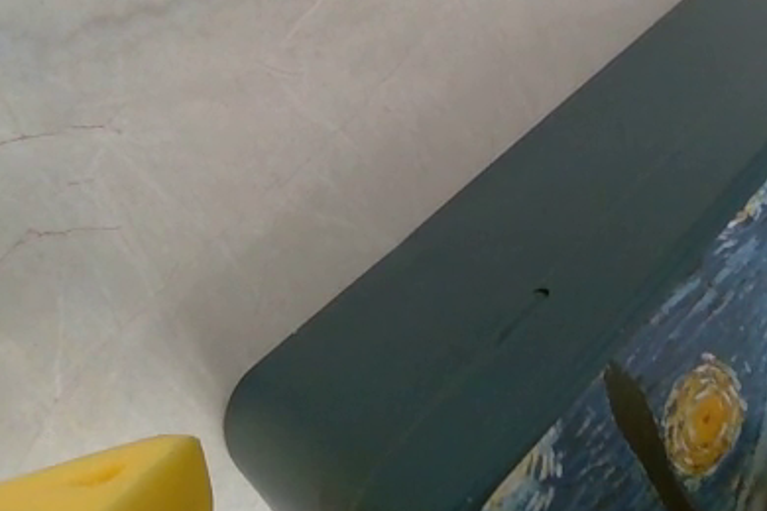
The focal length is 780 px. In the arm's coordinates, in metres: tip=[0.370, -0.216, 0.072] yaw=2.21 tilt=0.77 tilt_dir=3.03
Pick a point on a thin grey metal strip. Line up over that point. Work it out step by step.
Thin grey metal strip: pixel (683, 500)
Spot straight below the gripper: (490, 477)
Gap right in the image ≈ 0.014 m
Gap up in the image ≈ -0.001 m
Image right, in the arm's axes = (cos(yaw), sin(yaw)) = (cos(2.21), sin(2.21)) = (-0.597, 0.803)
Image up, in the arm's axes = (-sin(yaw), cos(yaw)) = (-0.803, -0.597)
Move = gap right × image right + gap up × image up = 0.014 × (-0.597, 0.803) + (-0.001) × (-0.803, -0.597) = (-0.008, 0.012) m
Goal = tip + move = (0.370, -0.216) + (-0.008, 0.012) = (0.362, -0.204) m
Distance to move = √((-0.008)² + 0.012²) = 0.014 m
Lined up to begin with (within 0.02 m)? 0.014 < 0.02, so yes
